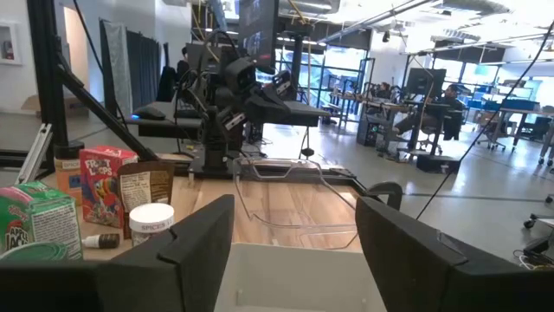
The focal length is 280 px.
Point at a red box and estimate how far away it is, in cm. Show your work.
Position in the image: (102, 159)
Opposite edges: (95, 222), (110, 146)
Apparent size = √((110 - 95)² + (222 - 146)²) = 77 px
Actual size ≈ 12.5 cm
Depth = focal length × actual size / apparent size = 280 × 12.5 / 77 = 45.5 cm
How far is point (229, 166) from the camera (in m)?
0.730
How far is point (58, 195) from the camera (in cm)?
28.1
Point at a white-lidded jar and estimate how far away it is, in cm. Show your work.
Position in the image: (151, 217)
Opposite edges: (131, 229), (172, 208)
Apparent size = √((172 - 131)² + (229 - 208)²) = 46 px
Actual size ≈ 4.5 cm
Depth = focal length × actual size / apparent size = 280 × 4.5 / 46 = 27.4 cm
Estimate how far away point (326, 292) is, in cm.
30.7
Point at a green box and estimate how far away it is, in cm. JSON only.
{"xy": [37, 208], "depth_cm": 25.9}
